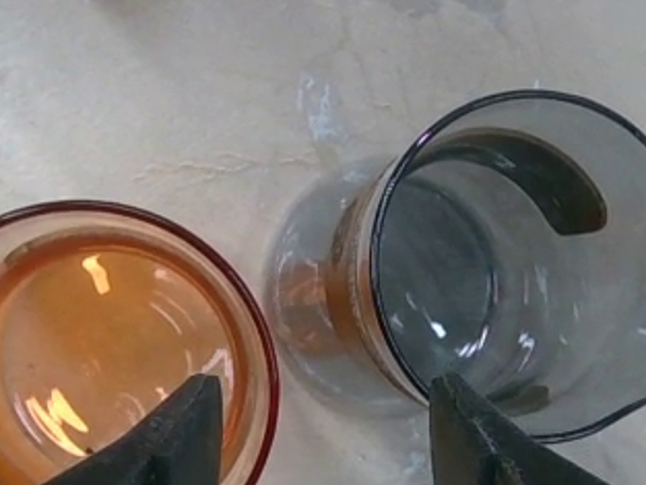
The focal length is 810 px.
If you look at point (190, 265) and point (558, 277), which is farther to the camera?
point (558, 277)

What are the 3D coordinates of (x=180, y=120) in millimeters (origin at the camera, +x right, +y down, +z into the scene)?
(-49, -42, 284)

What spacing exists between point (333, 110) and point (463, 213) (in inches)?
2.34

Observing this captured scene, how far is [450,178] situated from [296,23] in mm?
84

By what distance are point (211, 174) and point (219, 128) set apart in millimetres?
16

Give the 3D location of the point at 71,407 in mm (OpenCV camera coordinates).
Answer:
(-56, 37, 179)

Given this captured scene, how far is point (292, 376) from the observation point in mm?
282

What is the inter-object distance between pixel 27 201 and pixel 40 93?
1.43 inches

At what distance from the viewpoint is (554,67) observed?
0.310 m

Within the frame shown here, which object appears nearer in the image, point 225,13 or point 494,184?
point 494,184

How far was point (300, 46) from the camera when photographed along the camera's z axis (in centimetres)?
29.4

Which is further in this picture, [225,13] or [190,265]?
[225,13]

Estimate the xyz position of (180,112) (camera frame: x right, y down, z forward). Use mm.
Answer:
(-49, -44, 284)

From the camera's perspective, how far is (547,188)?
209 mm

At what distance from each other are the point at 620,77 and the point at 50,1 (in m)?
0.210

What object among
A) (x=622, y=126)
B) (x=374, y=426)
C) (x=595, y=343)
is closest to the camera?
(x=622, y=126)

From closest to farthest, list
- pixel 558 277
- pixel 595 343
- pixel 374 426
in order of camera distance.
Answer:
pixel 595 343
pixel 558 277
pixel 374 426

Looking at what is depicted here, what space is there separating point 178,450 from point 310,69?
210 millimetres

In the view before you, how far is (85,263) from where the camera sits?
0.569 feet

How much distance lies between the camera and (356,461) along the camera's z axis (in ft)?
0.928

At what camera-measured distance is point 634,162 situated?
17.4 centimetres

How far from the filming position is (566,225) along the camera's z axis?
21.3 centimetres

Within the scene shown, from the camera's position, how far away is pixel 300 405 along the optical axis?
0.924ft
